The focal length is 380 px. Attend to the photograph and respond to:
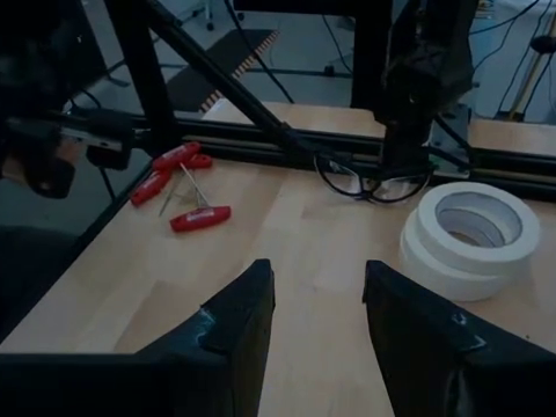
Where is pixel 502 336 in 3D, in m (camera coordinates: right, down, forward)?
(0.038, 0.022, 0.063)

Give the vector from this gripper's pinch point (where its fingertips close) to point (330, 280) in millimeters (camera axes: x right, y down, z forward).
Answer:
(44, 58, 292)

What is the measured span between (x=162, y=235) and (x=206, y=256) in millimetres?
73

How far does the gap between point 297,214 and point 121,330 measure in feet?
0.783

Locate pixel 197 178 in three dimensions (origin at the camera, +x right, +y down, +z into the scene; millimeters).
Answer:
(-118, -43, 556)

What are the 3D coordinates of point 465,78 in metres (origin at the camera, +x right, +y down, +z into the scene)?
(0.199, -0.138, 0.394)

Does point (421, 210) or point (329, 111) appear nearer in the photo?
point (421, 210)

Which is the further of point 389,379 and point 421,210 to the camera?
point 421,210

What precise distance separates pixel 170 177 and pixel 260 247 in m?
0.200

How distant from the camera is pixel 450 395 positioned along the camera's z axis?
61mm

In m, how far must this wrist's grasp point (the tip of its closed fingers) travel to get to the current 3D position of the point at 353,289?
0.295

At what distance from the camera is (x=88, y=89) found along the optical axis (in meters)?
2.477

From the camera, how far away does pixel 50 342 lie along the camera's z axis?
0.378m

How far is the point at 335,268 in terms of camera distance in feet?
1.351

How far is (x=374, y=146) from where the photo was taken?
544 millimetres

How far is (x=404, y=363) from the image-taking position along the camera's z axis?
7.8 centimetres

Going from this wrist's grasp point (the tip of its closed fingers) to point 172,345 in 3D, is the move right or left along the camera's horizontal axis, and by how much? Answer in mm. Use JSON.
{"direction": "left", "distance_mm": 29}

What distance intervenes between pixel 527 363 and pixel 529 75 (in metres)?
1.198

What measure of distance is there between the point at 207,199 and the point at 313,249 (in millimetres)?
171

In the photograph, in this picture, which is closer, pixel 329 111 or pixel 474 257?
pixel 474 257

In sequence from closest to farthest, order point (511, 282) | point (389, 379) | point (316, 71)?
point (389, 379) → point (511, 282) → point (316, 71)

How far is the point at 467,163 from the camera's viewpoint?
0.480 metres

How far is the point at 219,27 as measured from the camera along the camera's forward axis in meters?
3.192

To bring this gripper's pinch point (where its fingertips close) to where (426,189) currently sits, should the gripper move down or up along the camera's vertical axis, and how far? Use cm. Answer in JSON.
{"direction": "up", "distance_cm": 4.4}

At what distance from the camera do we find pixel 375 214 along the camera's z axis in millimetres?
466

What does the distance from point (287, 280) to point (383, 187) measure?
192 millimetres

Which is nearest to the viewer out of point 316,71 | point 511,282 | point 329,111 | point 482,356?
point 482,356
